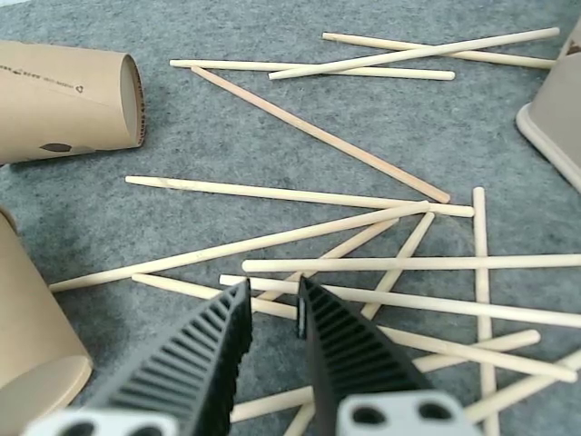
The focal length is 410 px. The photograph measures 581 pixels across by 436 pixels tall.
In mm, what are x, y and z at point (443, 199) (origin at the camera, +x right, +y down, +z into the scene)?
(82, -7, 210)

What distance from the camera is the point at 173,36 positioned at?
0.280 meters

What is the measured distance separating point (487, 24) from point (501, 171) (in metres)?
0.119

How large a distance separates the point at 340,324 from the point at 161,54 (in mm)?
232

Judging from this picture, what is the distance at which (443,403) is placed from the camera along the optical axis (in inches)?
2.92

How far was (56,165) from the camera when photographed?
23.5cm

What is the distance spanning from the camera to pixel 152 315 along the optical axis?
7.64 inches

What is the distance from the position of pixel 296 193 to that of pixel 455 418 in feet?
0.503

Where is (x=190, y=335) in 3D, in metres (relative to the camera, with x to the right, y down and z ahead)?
(-0.022, 0.030, 0.100)

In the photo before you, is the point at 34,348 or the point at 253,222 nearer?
the point at 34,348

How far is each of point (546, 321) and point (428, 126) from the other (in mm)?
117

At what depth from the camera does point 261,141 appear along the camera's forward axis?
9.33 inches

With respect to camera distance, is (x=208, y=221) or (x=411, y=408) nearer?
(x=411, y=408)

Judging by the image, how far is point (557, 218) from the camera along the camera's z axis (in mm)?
206

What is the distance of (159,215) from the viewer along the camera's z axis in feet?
0.716

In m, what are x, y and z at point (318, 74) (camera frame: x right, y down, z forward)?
(0.023, -0.086, 0.258)

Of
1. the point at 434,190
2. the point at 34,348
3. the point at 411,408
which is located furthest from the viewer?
the point at 434,190

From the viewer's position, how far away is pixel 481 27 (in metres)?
0.274

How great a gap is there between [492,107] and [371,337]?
193mm

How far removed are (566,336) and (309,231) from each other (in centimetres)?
12.0

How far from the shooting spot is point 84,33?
0.286 m

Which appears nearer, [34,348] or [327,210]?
[34,348]

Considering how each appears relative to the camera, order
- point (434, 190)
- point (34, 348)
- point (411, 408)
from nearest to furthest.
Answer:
point (411, 408), point (34, 348), point (434, 190)
